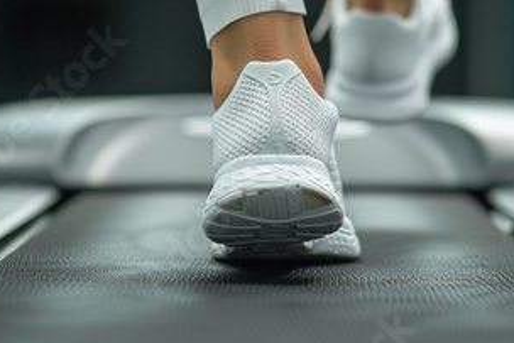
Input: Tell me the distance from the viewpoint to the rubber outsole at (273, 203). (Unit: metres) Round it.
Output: about 0.77 metres
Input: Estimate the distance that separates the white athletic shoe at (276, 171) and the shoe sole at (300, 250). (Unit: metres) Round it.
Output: about 0.10 metres
